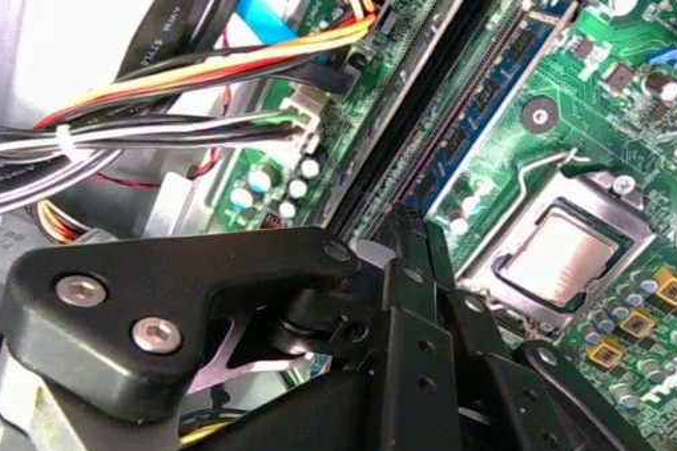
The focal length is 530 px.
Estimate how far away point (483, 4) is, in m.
0.151
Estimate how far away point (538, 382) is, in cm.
10.3
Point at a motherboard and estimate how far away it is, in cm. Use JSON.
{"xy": [600, 153], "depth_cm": 17.6}
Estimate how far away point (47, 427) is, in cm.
7.3
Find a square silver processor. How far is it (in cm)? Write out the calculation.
Position in the image: (543, 257)
Endpoints: (505, 307), (610, 194)
Size in the image = √((610 − 505)² + (307 − 194)²) = 154 px
Real size ≈ 5.6 cm
Distance from the camera = focal length × real size / size in the image = 530 × 5.6 / 154 = 19.3 cm
